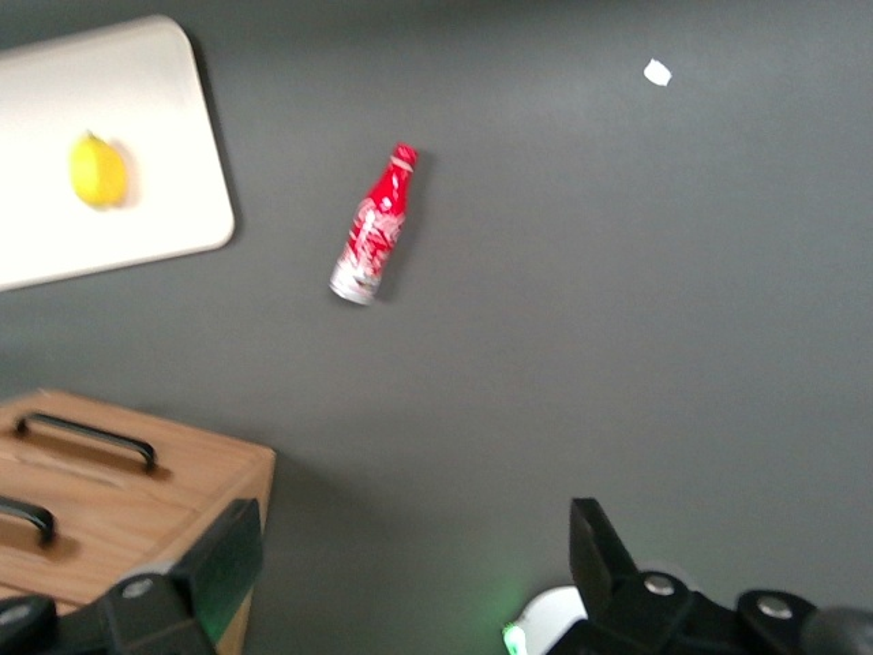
Find the depth of the wooden two-drawer cabinet.
around 52.1 centimetres

Can you estimate how wide the coke bottle actually is?
around 5.3 centimetres

What's the real length of the yellow lemon, longest dimension?
around 8.8 centimetres

What size is the coke bottle along its longest edge?
around 19.3 centimetres

The white scrap at x=658, y=73 and the yellow lemon at x=98, y=172: distance?
around 66.5 centimetres

Estimate the distance between the camera and the white scrap.
around 59.8 centimetres

